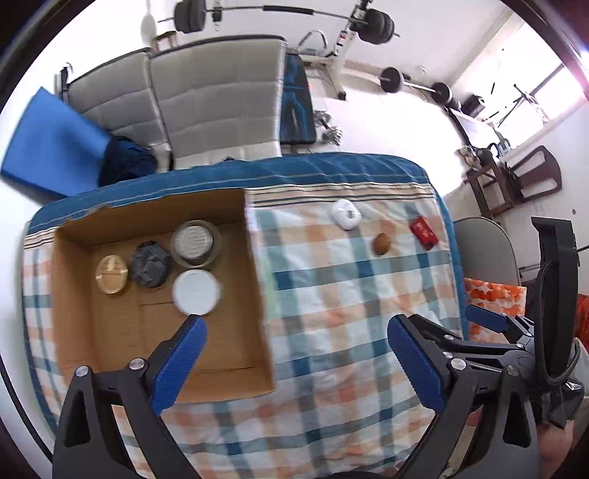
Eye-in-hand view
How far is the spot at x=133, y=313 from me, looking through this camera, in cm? 28.8
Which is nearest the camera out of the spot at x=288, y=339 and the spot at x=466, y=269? spot at x=288, y=339
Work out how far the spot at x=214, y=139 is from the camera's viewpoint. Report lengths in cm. 66.7
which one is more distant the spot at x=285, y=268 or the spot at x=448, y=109 spot at x=448, y=109
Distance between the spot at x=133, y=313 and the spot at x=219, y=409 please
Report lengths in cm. 20.6
